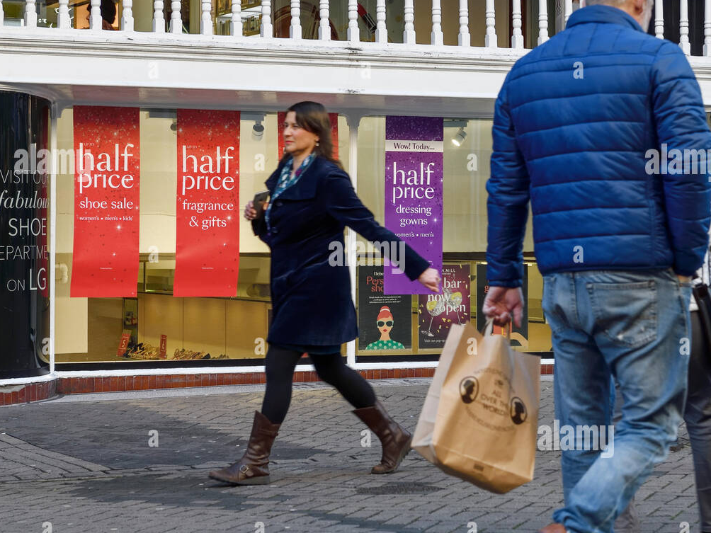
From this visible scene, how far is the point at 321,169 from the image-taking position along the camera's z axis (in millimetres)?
7078

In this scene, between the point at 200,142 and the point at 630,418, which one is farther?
the point at 200,142

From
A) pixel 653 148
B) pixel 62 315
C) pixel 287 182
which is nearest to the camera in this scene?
pixel 653 148

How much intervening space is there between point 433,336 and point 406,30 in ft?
9.75

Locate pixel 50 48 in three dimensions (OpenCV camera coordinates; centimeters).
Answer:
(-253, -181, 1069)

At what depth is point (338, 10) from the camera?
12562 mm

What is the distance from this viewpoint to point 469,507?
20.9 ft

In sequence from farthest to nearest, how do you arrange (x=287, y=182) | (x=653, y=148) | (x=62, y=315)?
1. (x=62, y=315)
2. (x=287, y=182)
3. (x=653, y=148)

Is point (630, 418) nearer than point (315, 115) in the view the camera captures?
Yes

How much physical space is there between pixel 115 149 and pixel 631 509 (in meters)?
7.56

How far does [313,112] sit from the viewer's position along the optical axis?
7.18m

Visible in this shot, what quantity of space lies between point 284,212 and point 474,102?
217 inches

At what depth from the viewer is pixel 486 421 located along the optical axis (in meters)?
4.59

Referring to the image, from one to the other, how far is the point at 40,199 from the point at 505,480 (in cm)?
722

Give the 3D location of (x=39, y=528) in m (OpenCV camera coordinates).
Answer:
(-1.49, 1.23, 6.03)

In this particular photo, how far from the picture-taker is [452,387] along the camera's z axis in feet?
15.0

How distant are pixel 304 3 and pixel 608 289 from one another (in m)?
8.51

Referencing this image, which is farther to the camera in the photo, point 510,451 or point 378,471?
point 378,471

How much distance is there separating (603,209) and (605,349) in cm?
49

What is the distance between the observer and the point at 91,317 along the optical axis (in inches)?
454

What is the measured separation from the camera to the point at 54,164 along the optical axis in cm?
1134

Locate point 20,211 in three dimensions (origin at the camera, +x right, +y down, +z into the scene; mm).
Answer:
(-2780, -453, 10675)

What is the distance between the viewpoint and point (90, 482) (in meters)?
7.47
